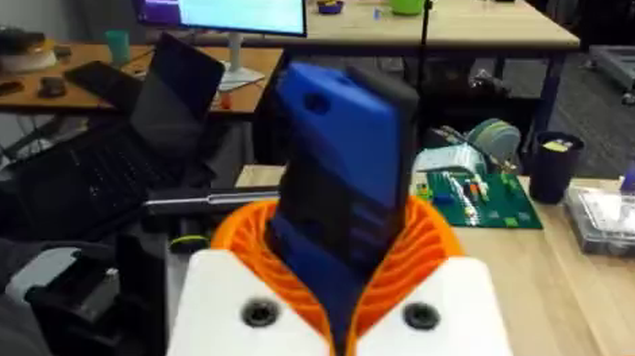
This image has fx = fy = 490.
In this image, the depth of point 93,262 is roughly 0.39 metres.
The real-world distance between point 601,115 and point 580,235 is approximately 3.65 metres.
The estimated depth of point 580,235 from the camera is 0.72 metres.
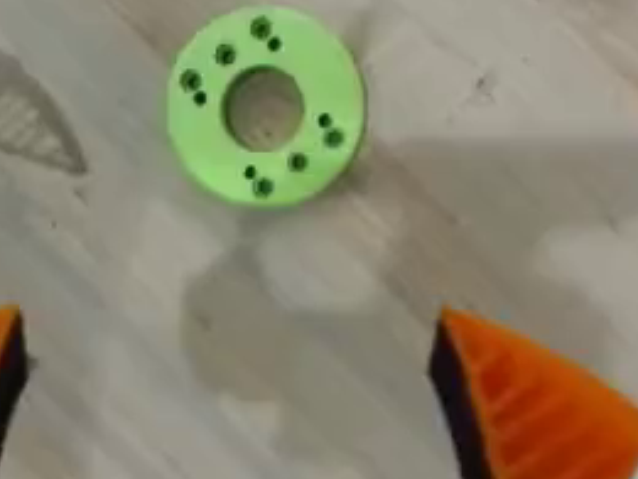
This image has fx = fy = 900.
In this image, the depth of point 592,60 is roughly 0.42 metres.
The real-world distance between point 278,453 and point 592,60 is approximately 0.23 metres.
The estimated depth of point 55,315 from the camera is 0.44 metres.
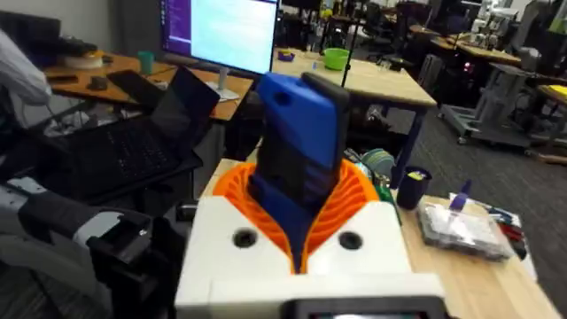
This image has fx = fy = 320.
In this image, the depth of point 217,66 is roughly 2.42 metres.
The real-world distance between point 217,66 and point 461,137 is approximately 3.43 metres.
The estimated depth of point 221,116 from the camera is 1.62 metres.
